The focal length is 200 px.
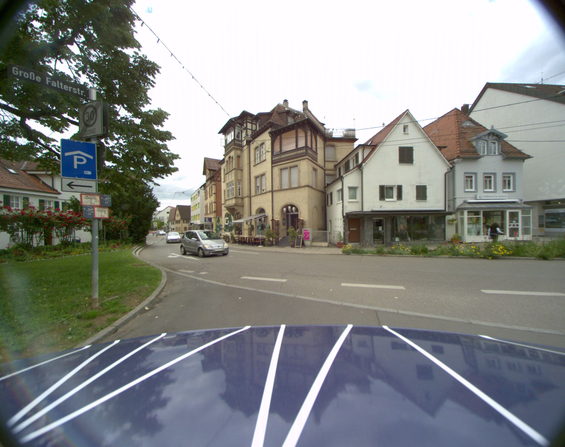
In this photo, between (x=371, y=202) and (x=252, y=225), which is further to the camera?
(x=252, y=225)

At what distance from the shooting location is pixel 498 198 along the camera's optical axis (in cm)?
1522

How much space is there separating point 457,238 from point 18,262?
82.3ft

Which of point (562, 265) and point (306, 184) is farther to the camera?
point (306, 184)

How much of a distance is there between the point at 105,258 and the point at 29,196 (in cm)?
1695

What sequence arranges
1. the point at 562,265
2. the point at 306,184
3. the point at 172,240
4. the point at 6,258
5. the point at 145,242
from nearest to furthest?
the point at 562,265
the point at 6,258
the point at 306,184
the point at 145,242
the point at 172,240

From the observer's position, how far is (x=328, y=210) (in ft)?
63.0

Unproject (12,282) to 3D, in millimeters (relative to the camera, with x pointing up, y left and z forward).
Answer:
(-1562, 7481, 5484)

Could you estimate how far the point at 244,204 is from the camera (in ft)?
77.1

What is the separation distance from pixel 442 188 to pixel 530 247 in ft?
22.2

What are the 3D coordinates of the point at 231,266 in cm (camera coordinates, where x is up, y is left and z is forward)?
(-183, 237, 900)

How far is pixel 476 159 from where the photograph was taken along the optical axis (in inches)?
593

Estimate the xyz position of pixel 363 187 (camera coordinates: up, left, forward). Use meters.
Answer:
(2.85, -5.91, 14.71)

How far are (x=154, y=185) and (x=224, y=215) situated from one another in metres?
22.5

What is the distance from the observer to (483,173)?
50.1 feet

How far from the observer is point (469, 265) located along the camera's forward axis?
8.28m

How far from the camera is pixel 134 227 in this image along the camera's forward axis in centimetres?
1907

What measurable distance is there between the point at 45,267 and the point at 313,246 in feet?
49.2

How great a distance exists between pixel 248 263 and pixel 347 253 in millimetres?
5963

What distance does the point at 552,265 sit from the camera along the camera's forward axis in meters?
8.16

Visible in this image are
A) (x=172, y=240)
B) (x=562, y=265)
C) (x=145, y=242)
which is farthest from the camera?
(x=172, y=240)

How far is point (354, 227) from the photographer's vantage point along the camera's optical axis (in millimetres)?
15475
